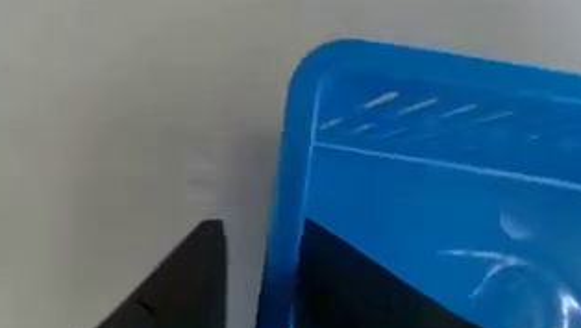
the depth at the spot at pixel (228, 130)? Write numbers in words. one hundred thirty-nine millimetres
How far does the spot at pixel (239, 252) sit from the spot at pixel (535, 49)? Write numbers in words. eighty-nine millimetres
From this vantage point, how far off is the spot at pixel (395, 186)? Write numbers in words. one hundred thirty-nine millimetres
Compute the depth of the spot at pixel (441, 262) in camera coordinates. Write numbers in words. one hundred forty-three millimetres
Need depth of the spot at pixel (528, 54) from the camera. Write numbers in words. one hundred fifty-seven millimetres
